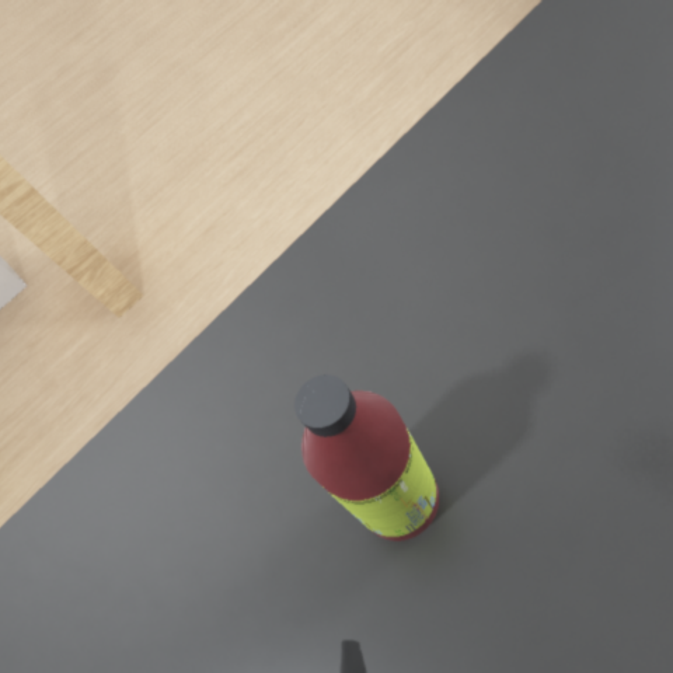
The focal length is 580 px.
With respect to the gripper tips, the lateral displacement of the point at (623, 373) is 25.6 centimeters right.
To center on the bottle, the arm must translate right.
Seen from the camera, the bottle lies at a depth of 31.8 centimeters.
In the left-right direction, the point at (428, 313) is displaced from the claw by 11.4 centimeters right.
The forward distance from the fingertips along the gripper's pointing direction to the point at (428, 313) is 40.5 centimeters.
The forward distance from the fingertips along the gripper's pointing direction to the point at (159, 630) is 28.5 centimeters.
